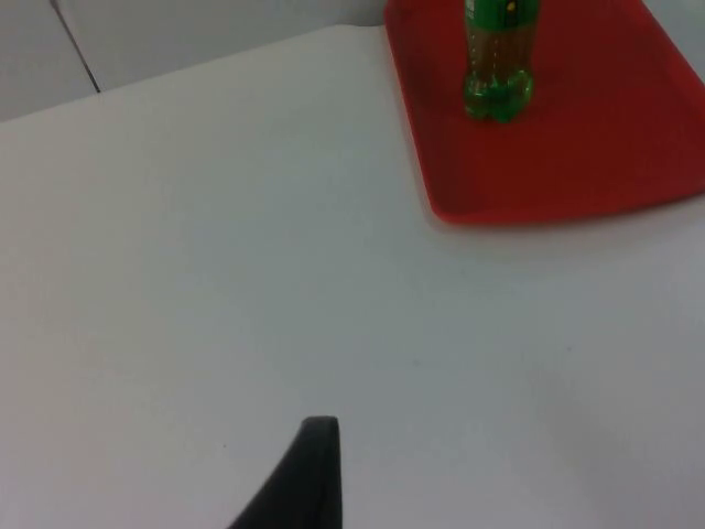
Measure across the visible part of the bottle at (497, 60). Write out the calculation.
Real span ≈ 5.2 cm
Edge pixels: (469, 60), (530, 61)
Span in the image = √((530 - 469)² + (61 - 60)²) = 61 px
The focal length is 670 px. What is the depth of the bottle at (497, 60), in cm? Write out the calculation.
Depth = focal length · real span / span in the image = 670 · 5.2 / 61 = 57.1 cm
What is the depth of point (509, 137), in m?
0.600
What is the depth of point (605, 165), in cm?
56.3
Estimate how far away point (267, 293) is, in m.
0.525
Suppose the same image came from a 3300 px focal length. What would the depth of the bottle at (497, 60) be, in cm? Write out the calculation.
Depth = focal length · real span / span in the image = 3300 · 5.2 / 61 = 281.3 cm
